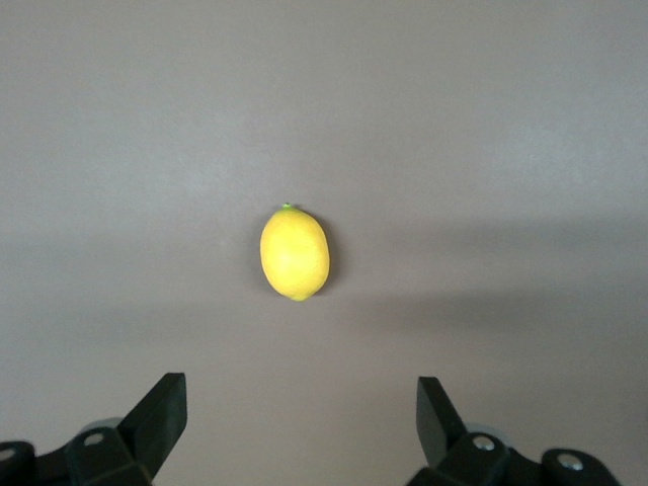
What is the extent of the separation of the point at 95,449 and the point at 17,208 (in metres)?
0.422

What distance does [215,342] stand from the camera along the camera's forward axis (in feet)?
1.374

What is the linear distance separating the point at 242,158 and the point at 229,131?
3.0 cm

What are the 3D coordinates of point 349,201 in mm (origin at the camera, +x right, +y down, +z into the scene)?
(23, -45, 393)

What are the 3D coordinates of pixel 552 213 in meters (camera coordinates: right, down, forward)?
(0.222, -0.034, 0.384)

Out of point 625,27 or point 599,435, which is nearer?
point 625,27

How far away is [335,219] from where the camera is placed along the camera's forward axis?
0.396 meters

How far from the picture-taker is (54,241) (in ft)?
1.358

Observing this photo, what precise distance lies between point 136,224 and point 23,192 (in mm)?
125

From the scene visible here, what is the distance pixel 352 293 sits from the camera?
1.327 ft

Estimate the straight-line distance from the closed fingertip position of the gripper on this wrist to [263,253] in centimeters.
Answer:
21.5

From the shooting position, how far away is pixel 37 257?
1.369 feet

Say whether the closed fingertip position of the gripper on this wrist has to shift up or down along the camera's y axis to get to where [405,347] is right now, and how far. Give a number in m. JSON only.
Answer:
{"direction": "down", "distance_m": 0.042}

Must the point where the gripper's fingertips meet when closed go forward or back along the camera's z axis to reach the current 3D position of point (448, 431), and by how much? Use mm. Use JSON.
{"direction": "back", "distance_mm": 50}

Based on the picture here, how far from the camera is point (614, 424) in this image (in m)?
0.406

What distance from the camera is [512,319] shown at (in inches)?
15.68

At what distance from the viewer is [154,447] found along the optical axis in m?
0.122

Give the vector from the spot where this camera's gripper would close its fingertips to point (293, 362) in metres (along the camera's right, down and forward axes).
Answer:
(-0.026, 0.061, 0.253)

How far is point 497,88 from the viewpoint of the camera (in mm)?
372

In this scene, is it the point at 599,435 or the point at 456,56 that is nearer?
the point at 456,56

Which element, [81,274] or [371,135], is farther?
[81,274]

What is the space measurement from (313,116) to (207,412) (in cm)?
33.5

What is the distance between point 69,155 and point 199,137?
14.0 centimetres

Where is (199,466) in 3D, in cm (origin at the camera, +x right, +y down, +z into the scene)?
(-14.3, 24.6, 43.8)

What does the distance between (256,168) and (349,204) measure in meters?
0.100
